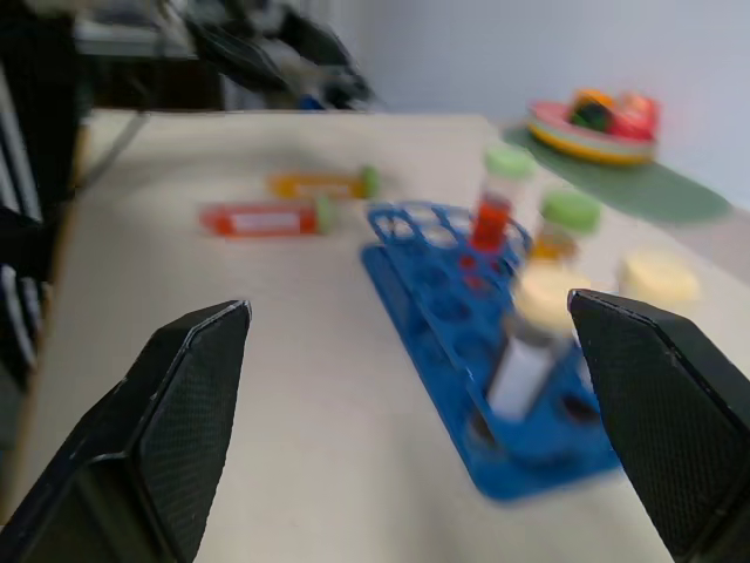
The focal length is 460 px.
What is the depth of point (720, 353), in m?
0.068
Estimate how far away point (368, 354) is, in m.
0.313
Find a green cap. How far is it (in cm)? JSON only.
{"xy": [571, 210], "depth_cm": 26.4}
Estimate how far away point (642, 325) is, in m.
0.076
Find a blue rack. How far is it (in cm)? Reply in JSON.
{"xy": [443, 292], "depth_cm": 30.4}
